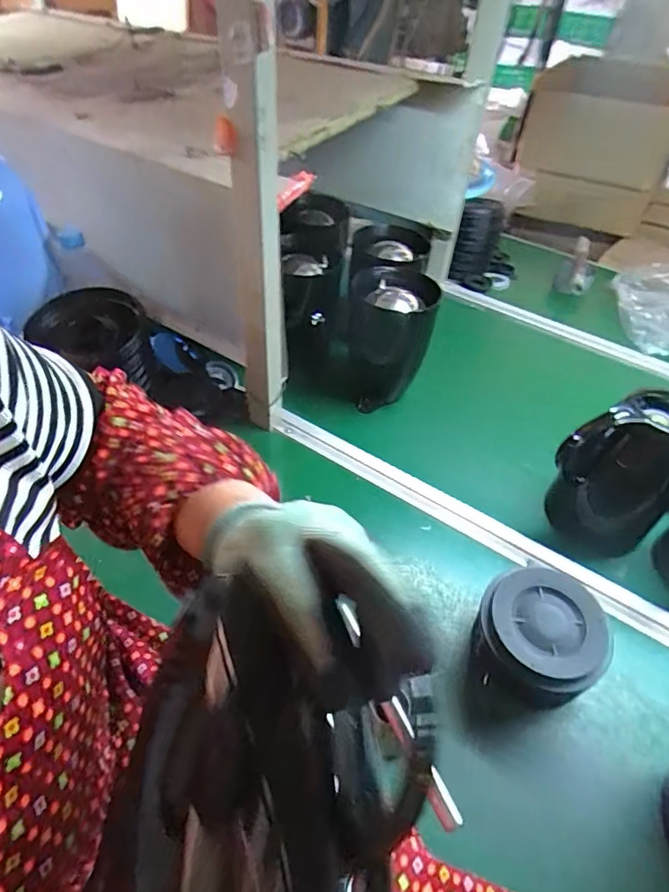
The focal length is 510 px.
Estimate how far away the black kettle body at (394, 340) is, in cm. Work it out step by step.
Endpoints: (380, 268), (370, 412)
True size ≈ 22.4 cm
Size in pixels = √((380 − 370)² + (412 − 268)²) = 144 px
Depth = focal length × true size / size in pixels = 510 × 22.4 / 144 = 79.3 cm
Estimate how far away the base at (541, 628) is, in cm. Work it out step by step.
Endpoints: (541, 566), (541, 710)
True size ≈ 14.8 cm
Size in pixels = 710 − 566 = 144 px
Depth = focal length × true size / size in pixels = 510 × 14.8 / 144 = 52.4 cm
